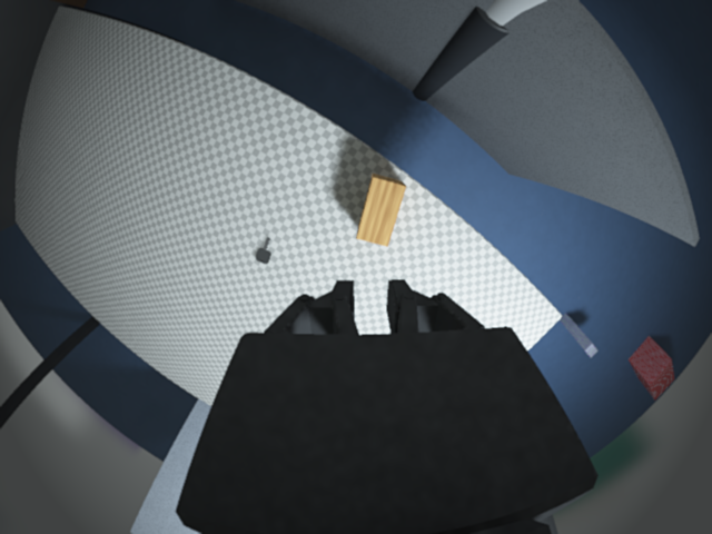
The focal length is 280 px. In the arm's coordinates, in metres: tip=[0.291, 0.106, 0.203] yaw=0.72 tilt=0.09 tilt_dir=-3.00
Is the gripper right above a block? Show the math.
Block: at (381, 209)
Spot straight below the gripper: (372, 204)
Error right in the picture: about 0.011 m
Error up in the picture: about -0.006 m
Picture right, in the arm's axes = (cos(yaw), sin(yaw)) = (cos(0.72), sin(0.72)) = (0.752, 0.659)
Picture up, in the arm's axes = (-sin(yaw), cos(yaw)) = (-0.659, 0.752)
Move = error right * picture right + error up * picture up = 0.011 * (0.752, 0.659) + (-0.006) * (-0.659, 0.752) = (0.012, 0.003) m
Goal = tip + move = (0.291, 0.106) + (0.012, 0.003) = (0.303, 0.109) m
Distance to move = sqrt(0.012^2 + 0.003^2) = 0.012 m
Lined up (within 0.02 m)? 0.012 < 0.02, so yes
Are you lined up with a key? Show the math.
Key: at (264, 253)
Spot straight below the gripper: (372, 204)
Error right in the picture: about -0.176 m
Error up in the picture: about -0.088 m
Picture right, in the arm's axes = (cos(yaw), sin(yaw)) = (cos(0.72), sin(0.72)) = (0.752, 0.659)
Picture up, in the arm's axes = (-sin(yaw), cos(yaw)) = (-0.659, 0.752)
Move = error right * picture right + error up * picture up = -0.176 * (0.752, 0.659) + (-0.088) * (-0.659, 0.752) = (-0.074, -0.182) m
Goal = tip + move = (0.291, 0.106) + (-0.074, -0.182) = (0.217, -0.076) m
Distance to move = sqrt((-0.074)^2 + (-0.182)^2) = 0.196 m
Lined up (within 0.02 m)? 0.196 >= 0.02, so no
